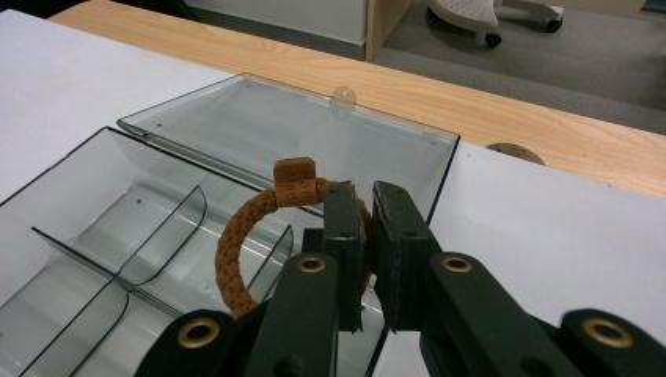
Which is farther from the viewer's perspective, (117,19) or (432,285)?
(117,19)

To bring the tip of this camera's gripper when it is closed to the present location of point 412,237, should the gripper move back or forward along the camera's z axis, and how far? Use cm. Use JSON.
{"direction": "back", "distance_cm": 4.1}

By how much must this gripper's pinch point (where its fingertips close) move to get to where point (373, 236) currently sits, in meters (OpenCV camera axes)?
(0.002, 0.006, -0.021)

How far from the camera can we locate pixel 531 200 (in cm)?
21.1

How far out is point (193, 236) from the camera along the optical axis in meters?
0.20

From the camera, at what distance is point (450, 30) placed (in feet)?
5.34

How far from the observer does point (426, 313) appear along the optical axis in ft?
0.24

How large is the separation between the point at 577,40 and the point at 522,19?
27.4 centimetres

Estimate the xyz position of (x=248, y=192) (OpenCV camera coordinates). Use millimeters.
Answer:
(-41, 2, 168)

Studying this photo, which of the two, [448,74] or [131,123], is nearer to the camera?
[131,123]

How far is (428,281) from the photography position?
6.6cm

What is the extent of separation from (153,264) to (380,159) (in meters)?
0.15

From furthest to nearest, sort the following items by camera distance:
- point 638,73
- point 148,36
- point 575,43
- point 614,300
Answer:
point 575,43 > point 638,73 > point 148,36 > point 614,300

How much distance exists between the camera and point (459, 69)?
1424 mm

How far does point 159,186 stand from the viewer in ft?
0.70

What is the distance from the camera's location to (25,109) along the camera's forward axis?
27.5 centimetres

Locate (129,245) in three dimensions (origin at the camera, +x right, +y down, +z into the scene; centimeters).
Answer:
(-11.5, 3.3, 19.3)

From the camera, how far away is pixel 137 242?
0.638 feet

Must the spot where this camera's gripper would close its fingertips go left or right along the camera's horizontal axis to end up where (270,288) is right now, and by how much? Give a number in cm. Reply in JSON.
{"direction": "left", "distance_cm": 4.0}

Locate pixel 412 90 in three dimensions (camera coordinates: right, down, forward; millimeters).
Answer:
(75, -92, 320)

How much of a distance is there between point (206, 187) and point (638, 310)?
0.751 ft

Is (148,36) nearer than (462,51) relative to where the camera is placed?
Yes

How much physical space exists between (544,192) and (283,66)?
0.26m

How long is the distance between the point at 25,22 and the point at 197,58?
0.19 meters

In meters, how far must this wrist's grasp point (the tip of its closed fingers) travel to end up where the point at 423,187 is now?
0.11

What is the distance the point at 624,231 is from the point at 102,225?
306 mm

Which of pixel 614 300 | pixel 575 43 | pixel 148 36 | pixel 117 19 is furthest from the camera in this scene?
pixel 575 43
